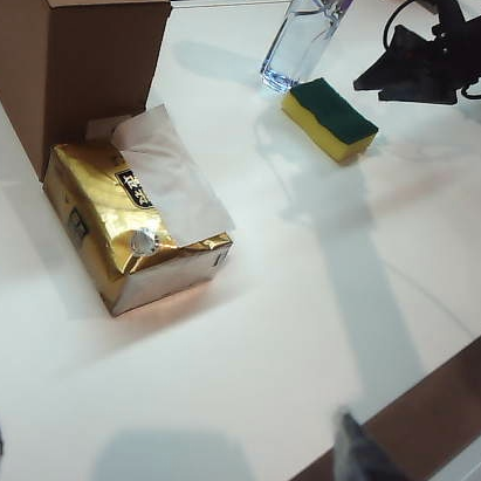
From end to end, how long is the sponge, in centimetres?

11.2 cm

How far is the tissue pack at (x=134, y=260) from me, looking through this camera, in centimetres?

38.2 cm

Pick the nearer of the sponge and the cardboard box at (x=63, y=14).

the cardboard box

